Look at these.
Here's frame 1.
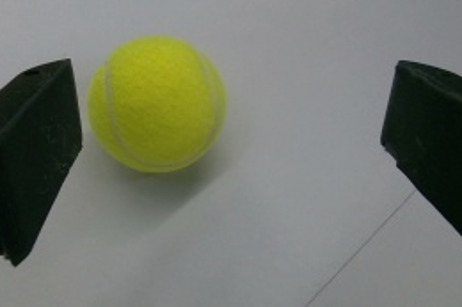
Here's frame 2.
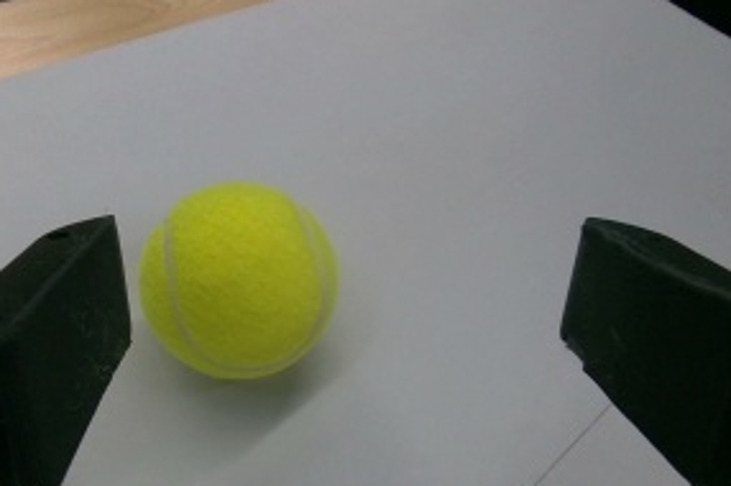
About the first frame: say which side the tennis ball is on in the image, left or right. Left.
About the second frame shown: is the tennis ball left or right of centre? Left.
